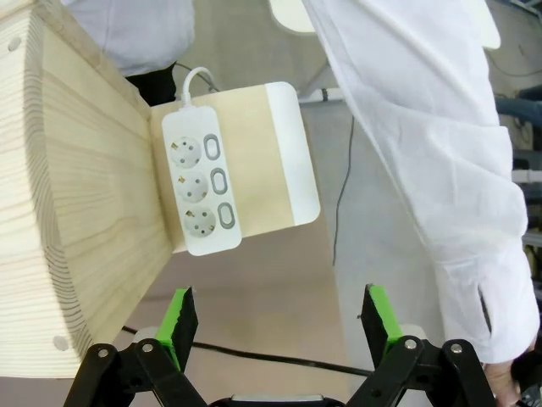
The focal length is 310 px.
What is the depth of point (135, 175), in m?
0.28
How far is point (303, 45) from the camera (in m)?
1.36
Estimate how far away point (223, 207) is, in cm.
36.1
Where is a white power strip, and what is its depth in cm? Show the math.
Pixel: (192, 139)
Edge pixels: (186, 107), (215, 252)
Span in pixels = sqrt((215 - 186)**2 + (252 - 107)**2) = 148 px
Real span ~ 17.8 cm
Distance = focal length * real span / span in pixels = 310 * 17.8 / 148 = 37.3 cm
